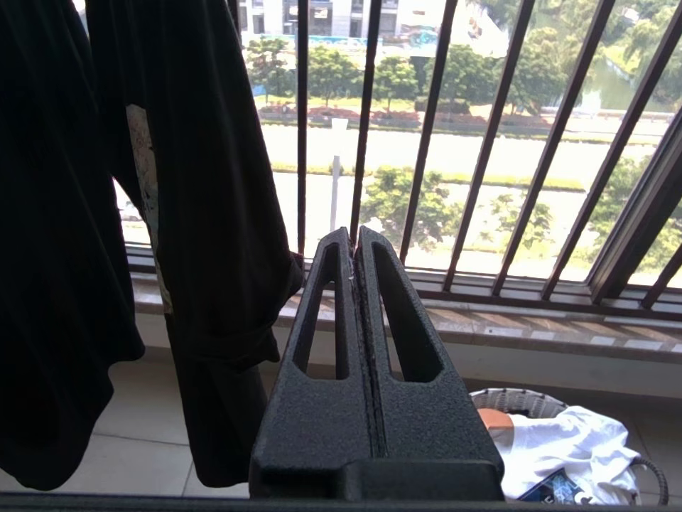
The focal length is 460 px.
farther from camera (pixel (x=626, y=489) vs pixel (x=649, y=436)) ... Pixel (x=649, y=436)
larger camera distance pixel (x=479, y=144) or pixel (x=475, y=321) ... Pixel (x=475, y=321)
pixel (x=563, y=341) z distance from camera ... 117.1 cm
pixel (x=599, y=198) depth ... 105.7 cm
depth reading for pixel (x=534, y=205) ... 106.9 cm
